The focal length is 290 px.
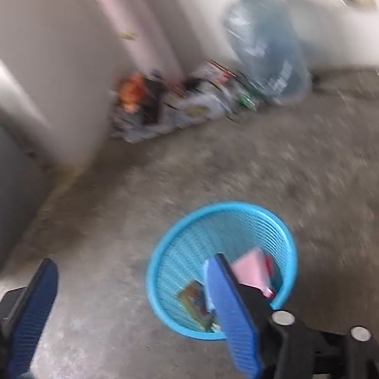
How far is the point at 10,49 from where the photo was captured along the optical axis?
916 mm

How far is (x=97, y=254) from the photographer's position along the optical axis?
88.5cm

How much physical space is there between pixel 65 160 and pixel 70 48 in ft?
1.83

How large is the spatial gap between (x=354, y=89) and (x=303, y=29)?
0.32m

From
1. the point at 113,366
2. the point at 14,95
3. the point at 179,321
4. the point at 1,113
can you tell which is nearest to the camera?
the point at 179,321

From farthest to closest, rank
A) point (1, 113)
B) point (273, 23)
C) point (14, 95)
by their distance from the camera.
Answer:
1. point (1, 113)
2. point (14, 95)
3. point (273, 23)

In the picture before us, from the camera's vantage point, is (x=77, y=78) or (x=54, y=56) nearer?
(x=54, y=56)

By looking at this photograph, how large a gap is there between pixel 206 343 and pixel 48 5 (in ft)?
4.80

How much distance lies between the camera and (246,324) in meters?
0.08

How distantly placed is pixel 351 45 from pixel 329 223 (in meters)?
0.82

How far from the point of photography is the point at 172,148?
1119mm

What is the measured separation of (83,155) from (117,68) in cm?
53.4

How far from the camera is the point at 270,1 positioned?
0.84 meters

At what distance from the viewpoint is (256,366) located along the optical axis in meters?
0.07

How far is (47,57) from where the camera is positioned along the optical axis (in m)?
1.07

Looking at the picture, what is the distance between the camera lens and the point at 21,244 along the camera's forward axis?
1075mm

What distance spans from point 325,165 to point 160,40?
0.85 m

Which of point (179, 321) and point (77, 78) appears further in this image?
point (77, 78)

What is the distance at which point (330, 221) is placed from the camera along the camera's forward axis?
0.66 m

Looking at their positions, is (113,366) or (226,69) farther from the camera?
(226,69)

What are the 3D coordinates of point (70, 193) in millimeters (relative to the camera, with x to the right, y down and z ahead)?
(-519, 18, 1183)

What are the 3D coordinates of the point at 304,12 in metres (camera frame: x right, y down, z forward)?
(0.507, -0.705, 0.949)

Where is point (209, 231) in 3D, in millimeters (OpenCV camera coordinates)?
(42, 84, 575)
